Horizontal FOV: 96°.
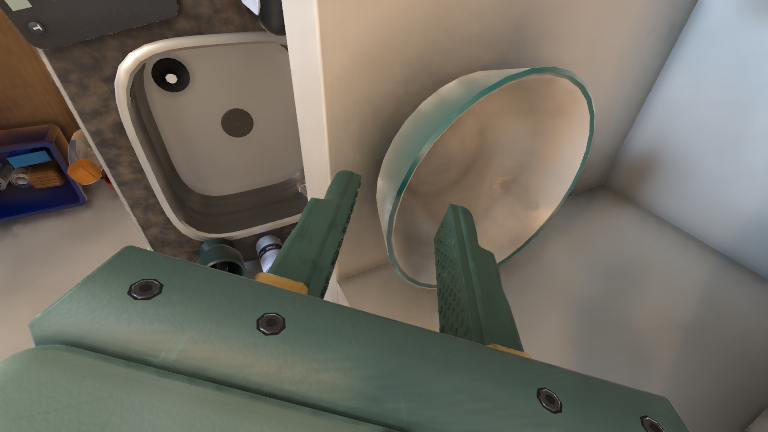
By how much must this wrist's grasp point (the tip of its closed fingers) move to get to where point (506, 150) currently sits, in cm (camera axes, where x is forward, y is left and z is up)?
(9.3, -8.0, 4.3)

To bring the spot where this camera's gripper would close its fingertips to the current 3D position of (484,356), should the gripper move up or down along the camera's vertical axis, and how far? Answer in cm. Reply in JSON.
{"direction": "down", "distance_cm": 3.0}

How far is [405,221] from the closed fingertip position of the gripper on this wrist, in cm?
8.3

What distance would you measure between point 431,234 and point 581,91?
12.5cm

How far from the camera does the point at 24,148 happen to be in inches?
44.55

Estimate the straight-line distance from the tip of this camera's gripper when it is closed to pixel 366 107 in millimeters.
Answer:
72

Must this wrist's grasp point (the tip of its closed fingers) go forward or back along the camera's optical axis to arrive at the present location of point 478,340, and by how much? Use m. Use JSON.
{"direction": "back", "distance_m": 0.066}

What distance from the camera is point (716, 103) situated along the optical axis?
0.938 ft

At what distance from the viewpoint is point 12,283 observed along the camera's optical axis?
1041mm

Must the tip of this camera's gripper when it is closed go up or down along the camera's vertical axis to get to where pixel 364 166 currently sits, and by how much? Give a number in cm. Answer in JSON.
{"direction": "up", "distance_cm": 2.7}

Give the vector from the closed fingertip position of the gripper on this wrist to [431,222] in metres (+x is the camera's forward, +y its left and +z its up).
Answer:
(0.100, -0.028, -0.008)

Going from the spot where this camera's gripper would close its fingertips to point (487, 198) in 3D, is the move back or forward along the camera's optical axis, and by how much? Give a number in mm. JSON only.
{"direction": "forward", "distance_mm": 109}

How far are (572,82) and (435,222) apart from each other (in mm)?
122

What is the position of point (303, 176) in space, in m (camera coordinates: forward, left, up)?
(1.056, 0.245, 0.120)

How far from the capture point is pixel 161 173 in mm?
773

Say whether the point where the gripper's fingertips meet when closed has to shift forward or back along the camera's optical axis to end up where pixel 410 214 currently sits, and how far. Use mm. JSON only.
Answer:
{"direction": "forward", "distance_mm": 88}

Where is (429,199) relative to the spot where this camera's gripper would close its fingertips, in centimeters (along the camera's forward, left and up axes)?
(10.2, -2.7, 0.9)

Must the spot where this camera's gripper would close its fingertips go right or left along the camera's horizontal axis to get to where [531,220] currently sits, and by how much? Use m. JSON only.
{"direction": "right", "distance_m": 0.099}

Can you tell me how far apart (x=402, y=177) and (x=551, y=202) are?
0.452 feet

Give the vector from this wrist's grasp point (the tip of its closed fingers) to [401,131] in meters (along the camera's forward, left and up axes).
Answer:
(0.024, -0.002, 0.039)
